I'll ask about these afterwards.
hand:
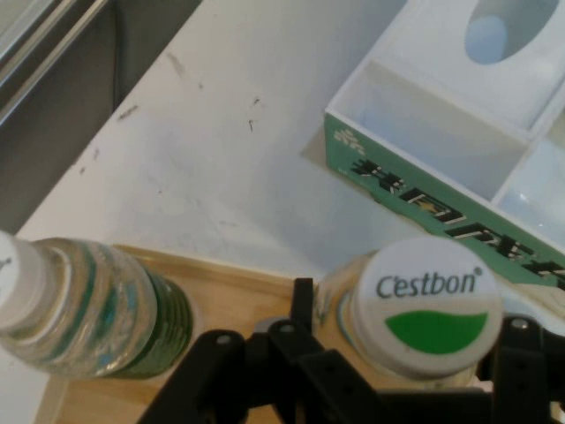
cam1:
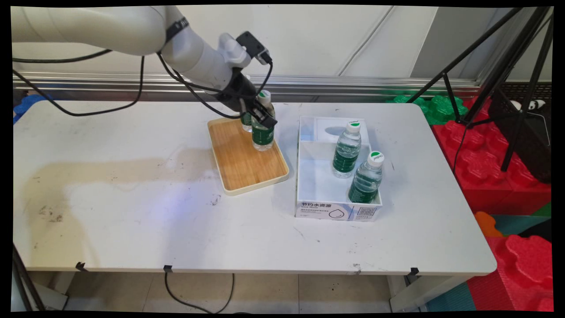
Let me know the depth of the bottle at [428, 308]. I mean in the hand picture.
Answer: 13.5 cm
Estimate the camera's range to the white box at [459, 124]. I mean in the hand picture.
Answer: 30.8 cm
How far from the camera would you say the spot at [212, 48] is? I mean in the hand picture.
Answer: 42.7 cm
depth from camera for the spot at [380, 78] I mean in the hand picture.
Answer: 31.9 cm
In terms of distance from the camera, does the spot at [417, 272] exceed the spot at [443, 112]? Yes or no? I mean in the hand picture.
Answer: no
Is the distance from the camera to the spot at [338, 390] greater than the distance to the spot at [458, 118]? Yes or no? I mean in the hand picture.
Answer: no
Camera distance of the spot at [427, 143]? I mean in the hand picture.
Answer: 34.7 cm
